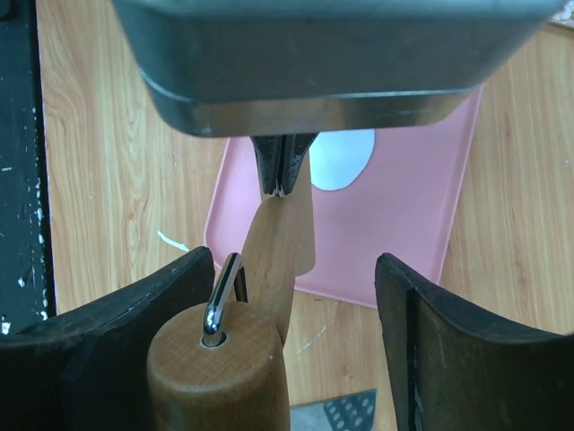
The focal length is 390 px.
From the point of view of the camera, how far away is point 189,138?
1.202 feet

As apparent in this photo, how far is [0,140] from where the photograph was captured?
0.365 m

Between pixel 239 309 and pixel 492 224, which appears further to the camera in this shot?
pixel 492 224

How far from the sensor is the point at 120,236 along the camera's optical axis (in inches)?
14.34

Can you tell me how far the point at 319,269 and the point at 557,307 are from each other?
237 mm

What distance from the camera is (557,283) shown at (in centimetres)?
36.0

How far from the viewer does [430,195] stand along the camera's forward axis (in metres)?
0.361

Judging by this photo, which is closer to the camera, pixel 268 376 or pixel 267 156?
pixel 268 376

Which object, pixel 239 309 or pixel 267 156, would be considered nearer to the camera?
pixel 239 309

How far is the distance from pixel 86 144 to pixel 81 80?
0.061 metres

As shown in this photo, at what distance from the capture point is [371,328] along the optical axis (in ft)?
1.182

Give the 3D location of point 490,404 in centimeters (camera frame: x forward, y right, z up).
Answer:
(6.0, 3.3, -3.1)

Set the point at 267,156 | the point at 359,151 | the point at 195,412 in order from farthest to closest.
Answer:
the point at 359,151 > the point at 267,156 > the point at 195,412

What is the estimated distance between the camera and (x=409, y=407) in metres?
0.099

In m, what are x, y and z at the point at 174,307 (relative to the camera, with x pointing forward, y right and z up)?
(0.111, -0.032, -0.026)

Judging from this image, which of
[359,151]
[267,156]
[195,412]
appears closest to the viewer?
[195,412]

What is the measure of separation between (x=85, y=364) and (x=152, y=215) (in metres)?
0.311

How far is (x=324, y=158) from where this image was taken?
0.360 m

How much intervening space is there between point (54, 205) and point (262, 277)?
0.306 m

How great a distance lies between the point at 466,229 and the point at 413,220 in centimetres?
5.4

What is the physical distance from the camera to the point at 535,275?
0.360 m

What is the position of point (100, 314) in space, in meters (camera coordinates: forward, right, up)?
(0.089, -0.042, -0.022)

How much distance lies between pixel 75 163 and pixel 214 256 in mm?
155
